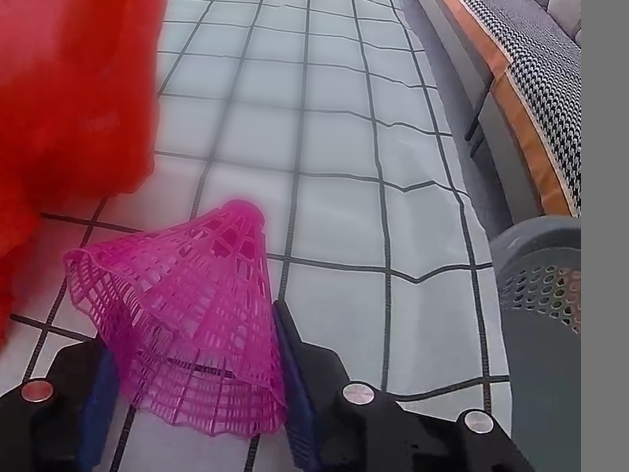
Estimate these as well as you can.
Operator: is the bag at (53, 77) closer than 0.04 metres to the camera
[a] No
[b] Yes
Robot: a
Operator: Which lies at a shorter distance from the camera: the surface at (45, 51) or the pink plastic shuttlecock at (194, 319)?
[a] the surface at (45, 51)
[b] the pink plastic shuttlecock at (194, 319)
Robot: a
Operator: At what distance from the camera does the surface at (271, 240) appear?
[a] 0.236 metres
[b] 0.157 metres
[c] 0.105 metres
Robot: b
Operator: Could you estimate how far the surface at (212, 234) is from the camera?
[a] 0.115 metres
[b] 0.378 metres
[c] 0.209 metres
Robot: a
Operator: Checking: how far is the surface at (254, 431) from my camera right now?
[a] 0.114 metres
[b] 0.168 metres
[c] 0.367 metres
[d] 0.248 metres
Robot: a
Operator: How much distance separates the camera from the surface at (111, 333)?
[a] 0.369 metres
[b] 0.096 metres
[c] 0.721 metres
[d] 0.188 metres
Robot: b
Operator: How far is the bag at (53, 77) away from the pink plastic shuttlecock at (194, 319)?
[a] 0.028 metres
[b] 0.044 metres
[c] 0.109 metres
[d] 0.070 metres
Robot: d
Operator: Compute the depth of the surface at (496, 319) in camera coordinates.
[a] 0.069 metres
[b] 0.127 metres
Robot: b
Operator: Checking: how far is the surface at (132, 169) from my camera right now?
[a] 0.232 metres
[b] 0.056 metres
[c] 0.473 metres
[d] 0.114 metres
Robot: d
